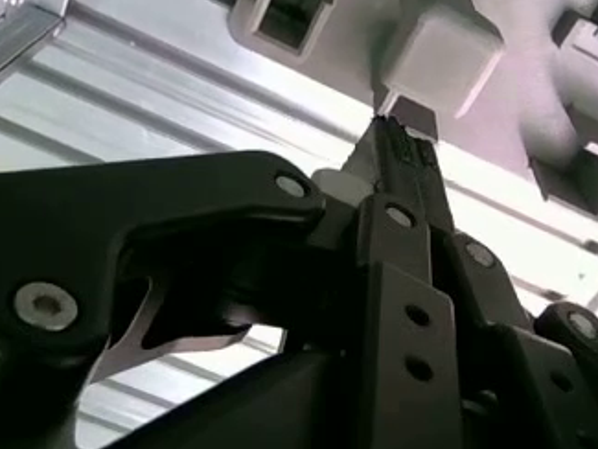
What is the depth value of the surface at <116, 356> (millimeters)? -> 103
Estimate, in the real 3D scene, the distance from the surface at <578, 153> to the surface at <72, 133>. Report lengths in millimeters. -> 272
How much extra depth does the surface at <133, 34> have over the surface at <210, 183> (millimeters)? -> 261
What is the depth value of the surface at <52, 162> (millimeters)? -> 415
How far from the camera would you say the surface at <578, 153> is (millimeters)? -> 374
